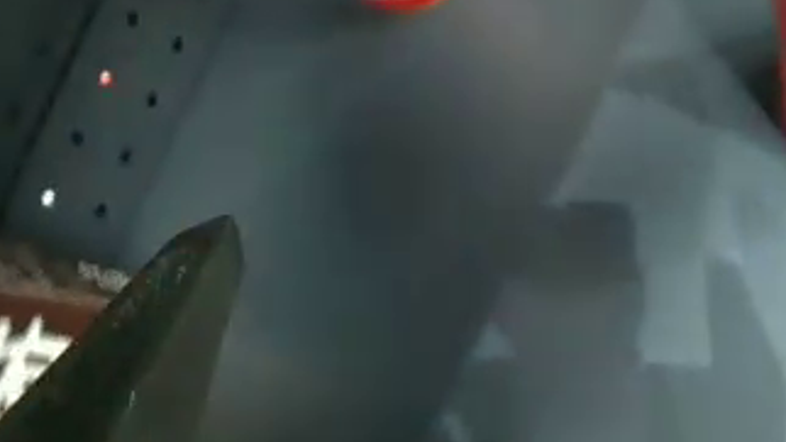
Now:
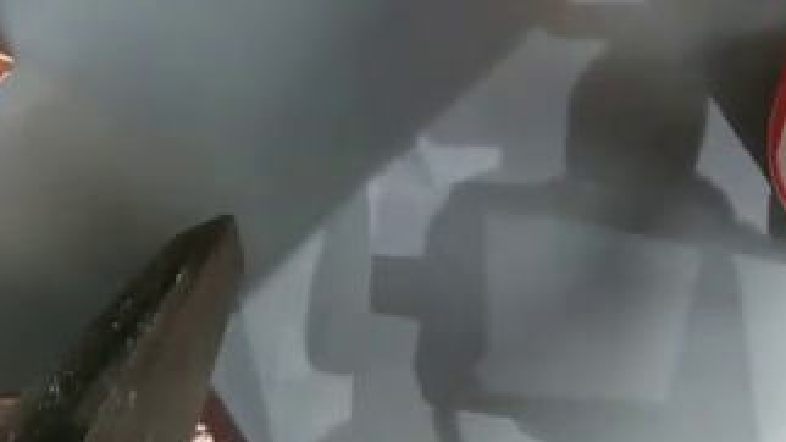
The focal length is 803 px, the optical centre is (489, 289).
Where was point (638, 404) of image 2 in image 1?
[778, 361]
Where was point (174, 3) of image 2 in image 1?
[304, 226]
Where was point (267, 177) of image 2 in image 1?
[424, 319]
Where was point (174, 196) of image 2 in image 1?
[355, 364]
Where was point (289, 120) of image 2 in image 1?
[425, 272]
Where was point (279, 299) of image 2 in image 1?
[469, 404]
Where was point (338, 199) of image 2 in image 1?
[485, 312]
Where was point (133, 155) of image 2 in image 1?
[311, 347]
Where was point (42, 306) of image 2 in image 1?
out of view
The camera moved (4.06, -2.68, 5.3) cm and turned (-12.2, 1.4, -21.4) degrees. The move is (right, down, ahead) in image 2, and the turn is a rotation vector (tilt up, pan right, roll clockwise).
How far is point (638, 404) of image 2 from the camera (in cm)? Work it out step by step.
In image 1: (778, 361)
Lens distortion: small
With the camera's turn undone = (778, 361) rotated by (12.2, -1.4, 21.4) degrees = (740, 289)
Parallax in y = 289 − 404 = -115 px
Pixels from centre = 289 − 289 = 0 px
Depth = (focal length × move down − pixels from centre × move ahead) ÷ parallax = (803 × (-2.68) − 0 × 5.3) ÷ (-115) = (-2152.04 − 0) ÷ (-115) = -2152.04 ÷ (-115) = 18.7 cm
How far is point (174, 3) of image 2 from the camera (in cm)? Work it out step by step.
In image 1: (304, 226)
Lens distortion: small
With the camera's turn undone = (304, 226) rotated by (12.2, -1.4, 21.4) degrees = (345, -21)
Parallax in x = 345 − 174 = 171 px
Pixels from centre = 345 − 489 = -144 px
Depth = (focal length × move right − pixels from centre × move ahead) ÷ parallax = (803 × 4.06 − (-144) × 5.3) ÷ 171 = (3260.18 − (-763.2)) ÷ 171 = 4023.38 ÷ 171 = 23.5 cm
